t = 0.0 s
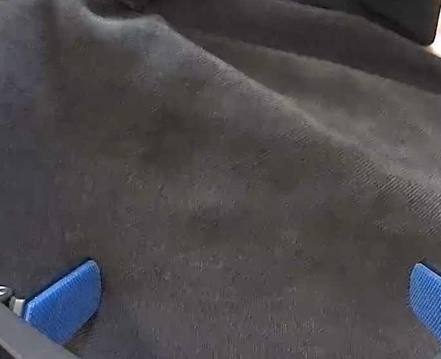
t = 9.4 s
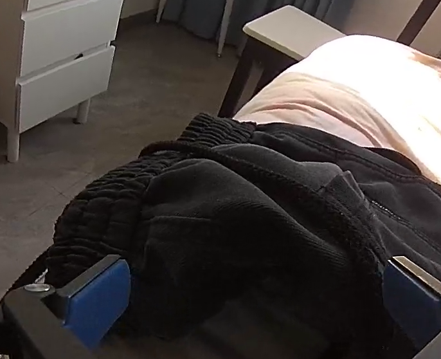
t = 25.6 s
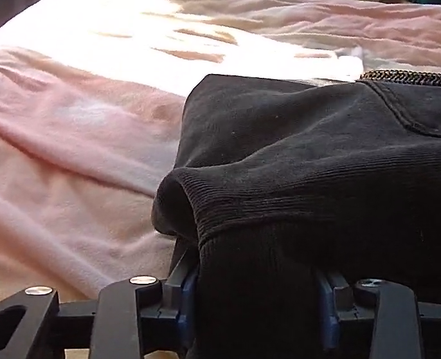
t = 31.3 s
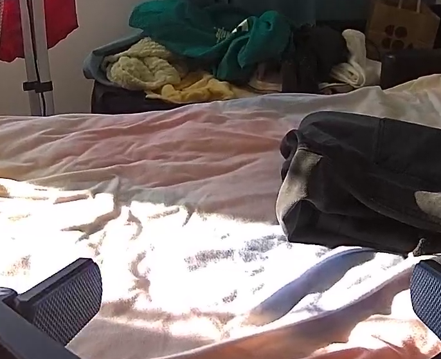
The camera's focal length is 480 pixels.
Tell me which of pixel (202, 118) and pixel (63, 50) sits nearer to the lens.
Pixel (202, 118) is nearer the lens.
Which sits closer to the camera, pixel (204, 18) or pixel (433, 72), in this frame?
Pixel (433, 72) is in front.
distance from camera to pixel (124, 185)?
Somewhere near 63.1cm.
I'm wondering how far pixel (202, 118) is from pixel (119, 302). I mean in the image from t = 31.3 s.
It comes to 45.2cm.
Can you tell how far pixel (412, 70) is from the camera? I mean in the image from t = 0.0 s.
About 24.1cm from the camera.
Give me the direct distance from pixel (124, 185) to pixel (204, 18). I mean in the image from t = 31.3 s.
It's about 126.2cm.
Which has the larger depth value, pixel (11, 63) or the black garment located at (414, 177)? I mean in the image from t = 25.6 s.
The more distant is pixel (11, 63).
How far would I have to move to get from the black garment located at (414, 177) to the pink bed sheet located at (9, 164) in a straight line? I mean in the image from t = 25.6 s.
Roughly 28.3cm.
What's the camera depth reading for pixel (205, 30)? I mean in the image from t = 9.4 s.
Around 213.5cm.
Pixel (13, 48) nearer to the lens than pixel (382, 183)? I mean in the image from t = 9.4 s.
Nope
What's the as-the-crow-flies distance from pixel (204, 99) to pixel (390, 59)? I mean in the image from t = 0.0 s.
It's about 11.5cm.
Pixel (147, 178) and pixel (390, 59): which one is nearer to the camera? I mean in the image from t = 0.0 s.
Pixel (147, 178) is closest.
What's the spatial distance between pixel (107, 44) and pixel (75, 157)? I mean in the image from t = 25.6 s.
approx 24.4cm
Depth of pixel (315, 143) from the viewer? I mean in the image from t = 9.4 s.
44.8cm.
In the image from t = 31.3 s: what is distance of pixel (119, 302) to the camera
Close to 43.5cm.
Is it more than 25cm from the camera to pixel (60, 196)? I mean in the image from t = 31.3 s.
Yep
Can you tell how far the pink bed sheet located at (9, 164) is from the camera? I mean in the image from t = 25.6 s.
About 32.4cm.
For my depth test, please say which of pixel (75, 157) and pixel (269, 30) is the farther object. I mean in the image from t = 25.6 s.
Pixel (269, 30) is more distant.
